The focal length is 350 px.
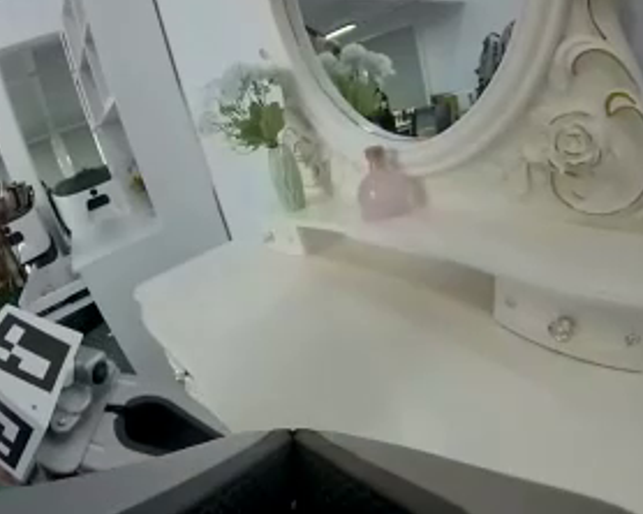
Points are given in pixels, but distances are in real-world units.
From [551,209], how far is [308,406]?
36.8 cm

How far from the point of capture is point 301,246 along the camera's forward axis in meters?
0.69

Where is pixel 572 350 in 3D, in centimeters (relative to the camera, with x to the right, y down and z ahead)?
(25.7, 9.6, 31.3)

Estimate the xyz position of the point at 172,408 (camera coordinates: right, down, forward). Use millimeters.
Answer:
(-116, 121, 249)

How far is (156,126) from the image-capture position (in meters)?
1.17

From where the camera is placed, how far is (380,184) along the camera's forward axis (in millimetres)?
525

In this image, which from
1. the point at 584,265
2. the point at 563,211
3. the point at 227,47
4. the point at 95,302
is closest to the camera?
the point at 584,265

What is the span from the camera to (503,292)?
370 mm

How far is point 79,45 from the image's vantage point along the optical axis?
1.21m

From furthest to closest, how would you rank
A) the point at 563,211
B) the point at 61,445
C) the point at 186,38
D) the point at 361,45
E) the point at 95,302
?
the point at 95,302 → the point at 186,38 → the point at 361,45 → the point at 563,211 → the point at 61,445

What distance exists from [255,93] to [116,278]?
3.138 feet

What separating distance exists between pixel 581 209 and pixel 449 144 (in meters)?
0.19

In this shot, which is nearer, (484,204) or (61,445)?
(61,445)

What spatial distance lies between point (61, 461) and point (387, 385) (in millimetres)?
304

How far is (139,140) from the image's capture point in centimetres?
114.2

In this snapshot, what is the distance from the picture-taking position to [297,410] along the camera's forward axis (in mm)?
359

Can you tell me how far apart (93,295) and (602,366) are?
4.589ft

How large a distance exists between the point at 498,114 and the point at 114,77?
123.7 cm

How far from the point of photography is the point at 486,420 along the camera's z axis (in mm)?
293

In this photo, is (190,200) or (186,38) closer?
(186,38)

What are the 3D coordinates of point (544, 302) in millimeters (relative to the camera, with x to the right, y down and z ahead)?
(226, 46, 323)

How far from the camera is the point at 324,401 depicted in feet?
1.19

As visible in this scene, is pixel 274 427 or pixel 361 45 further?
pixel 361 45
